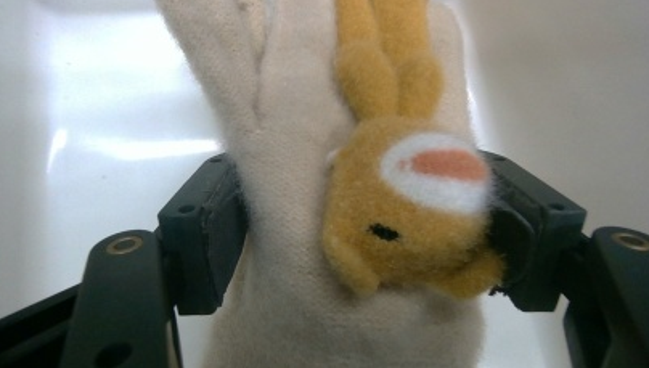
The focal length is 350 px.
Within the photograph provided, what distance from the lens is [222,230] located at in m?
0.079

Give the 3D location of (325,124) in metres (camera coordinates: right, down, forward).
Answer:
(0.000, -0.015, 0.087)

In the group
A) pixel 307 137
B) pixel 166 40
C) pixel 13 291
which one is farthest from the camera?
pixel 166 40

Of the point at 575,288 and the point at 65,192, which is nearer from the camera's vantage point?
the point at 575,288

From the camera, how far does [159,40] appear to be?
0.148 metres

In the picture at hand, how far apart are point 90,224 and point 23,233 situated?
21 millimetres

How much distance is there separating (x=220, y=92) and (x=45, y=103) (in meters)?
0.090

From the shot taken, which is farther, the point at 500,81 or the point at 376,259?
the point at 500,81

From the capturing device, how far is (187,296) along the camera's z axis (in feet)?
0.247

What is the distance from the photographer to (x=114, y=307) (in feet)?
0.181

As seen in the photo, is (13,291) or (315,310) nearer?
(315,310)

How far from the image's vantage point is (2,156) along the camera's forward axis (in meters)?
0.124

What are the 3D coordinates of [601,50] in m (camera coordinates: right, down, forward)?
(0.154, -0.074, 0.190)

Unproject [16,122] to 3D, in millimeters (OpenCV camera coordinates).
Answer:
(-113, -22, 128)

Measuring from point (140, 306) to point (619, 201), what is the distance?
0.206m

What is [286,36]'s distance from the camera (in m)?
0.097

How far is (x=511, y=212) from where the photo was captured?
0.244 ft

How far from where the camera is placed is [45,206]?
0.125m

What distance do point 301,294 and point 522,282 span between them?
0.157 ft

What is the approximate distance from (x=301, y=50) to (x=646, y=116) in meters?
0.200

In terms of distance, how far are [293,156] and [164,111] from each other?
84mm

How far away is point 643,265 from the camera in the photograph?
0.059 m

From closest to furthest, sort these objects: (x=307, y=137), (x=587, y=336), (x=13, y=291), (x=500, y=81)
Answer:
(x=587, y=336), (x=307, y=137), (x=13, y=291), (x=500, y=81)
